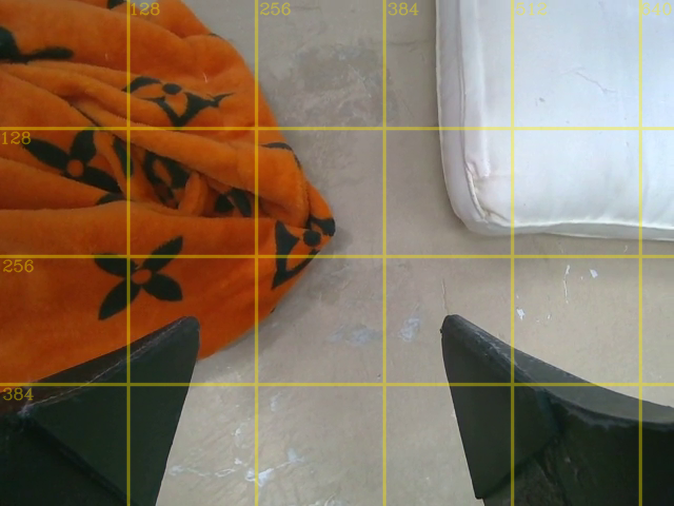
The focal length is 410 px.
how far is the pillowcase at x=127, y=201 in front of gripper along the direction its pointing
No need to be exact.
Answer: Looks like 9 cm.
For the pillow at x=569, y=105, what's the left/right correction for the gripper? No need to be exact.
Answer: Approximately 15 cm to the right.
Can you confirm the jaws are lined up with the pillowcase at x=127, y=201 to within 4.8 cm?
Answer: No
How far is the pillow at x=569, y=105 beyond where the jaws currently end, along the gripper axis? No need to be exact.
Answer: 15 cm or so.
